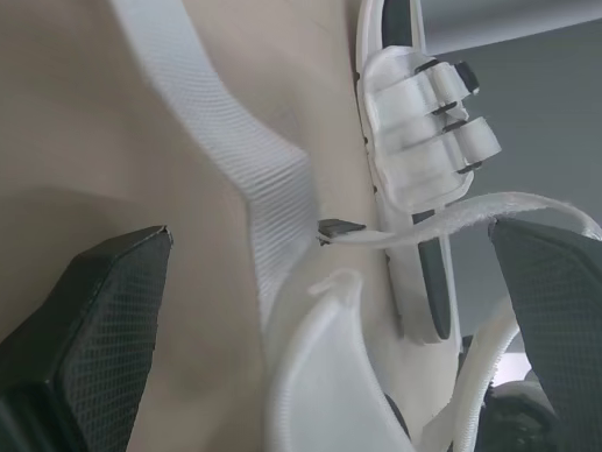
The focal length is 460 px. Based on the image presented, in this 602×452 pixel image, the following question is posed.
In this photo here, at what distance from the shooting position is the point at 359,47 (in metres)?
0.29

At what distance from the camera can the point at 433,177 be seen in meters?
0.31

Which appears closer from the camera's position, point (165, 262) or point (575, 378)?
point (575, 378)

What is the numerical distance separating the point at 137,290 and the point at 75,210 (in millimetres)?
27

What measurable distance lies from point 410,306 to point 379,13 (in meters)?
0.20

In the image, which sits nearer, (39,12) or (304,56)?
(39,12)

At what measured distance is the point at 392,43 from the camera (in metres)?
0.32

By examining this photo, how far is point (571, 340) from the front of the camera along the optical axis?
0.243 feet

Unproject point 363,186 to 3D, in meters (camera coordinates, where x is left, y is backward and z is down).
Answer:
(-0.043, -0.319, -0.027)

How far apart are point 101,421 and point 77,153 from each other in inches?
2.17

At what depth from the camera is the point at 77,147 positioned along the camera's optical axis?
0.10 m

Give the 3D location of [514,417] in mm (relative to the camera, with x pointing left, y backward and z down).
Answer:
(-101, -219, 91)

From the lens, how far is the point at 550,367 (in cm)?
8.0

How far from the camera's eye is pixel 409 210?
0.32 m

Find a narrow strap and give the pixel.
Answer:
(212,118)

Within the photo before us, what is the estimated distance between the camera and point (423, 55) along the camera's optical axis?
11.92 inches

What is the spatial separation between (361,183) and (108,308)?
0.860 feet

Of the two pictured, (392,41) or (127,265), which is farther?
(392,41)
